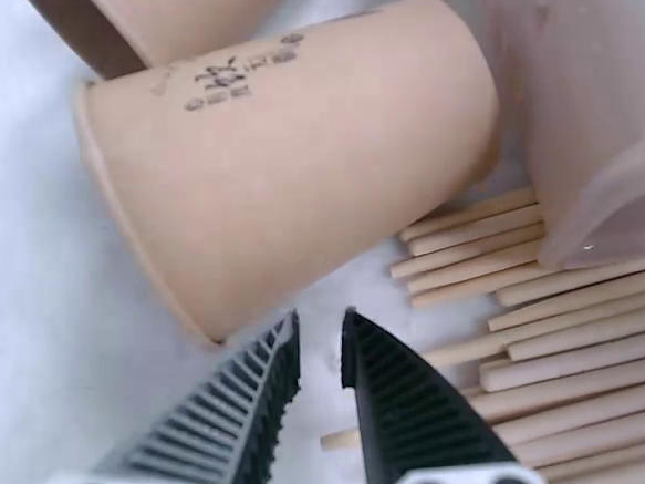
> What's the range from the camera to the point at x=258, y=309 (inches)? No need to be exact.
I'd estimate 5 in.
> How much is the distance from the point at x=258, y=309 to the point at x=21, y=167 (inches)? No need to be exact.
Around 6 in.
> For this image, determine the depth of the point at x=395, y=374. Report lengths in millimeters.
About 108 mm.
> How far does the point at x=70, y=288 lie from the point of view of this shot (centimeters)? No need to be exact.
About 20 cm from the camera.
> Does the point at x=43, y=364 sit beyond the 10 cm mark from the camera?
Yes
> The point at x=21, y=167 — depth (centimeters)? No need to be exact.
Somewhere near 22 cm.
